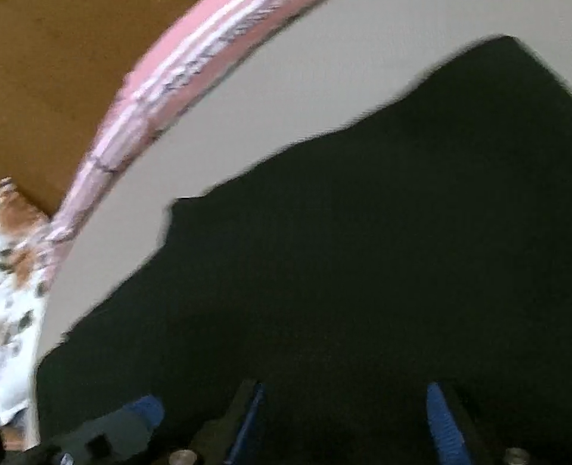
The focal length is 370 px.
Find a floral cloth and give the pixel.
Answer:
(12,244)

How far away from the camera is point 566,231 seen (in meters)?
0.107

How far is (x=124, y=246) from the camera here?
0.433m

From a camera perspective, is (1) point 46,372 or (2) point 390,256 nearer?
(2) point 390,256

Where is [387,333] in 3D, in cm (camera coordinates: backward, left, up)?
(-13.8, -4.0, -4.0)

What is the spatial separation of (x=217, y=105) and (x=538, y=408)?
0.446 m

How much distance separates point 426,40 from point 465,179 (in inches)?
5.90

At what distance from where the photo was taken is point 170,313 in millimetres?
240

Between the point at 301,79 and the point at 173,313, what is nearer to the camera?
the point at 173,313

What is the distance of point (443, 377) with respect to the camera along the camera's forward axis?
0.374 feet

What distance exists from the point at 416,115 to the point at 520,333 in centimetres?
12.8

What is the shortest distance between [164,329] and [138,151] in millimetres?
424

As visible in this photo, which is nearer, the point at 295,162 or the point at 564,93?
the point at 564,93

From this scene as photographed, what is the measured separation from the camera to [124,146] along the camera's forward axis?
1.828ft

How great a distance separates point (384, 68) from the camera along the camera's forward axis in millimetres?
246

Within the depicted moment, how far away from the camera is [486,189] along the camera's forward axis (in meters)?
0.138

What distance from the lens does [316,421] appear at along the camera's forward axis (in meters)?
0.138

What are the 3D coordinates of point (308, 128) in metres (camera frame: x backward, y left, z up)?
(-0.265, -0.015, 0.077)
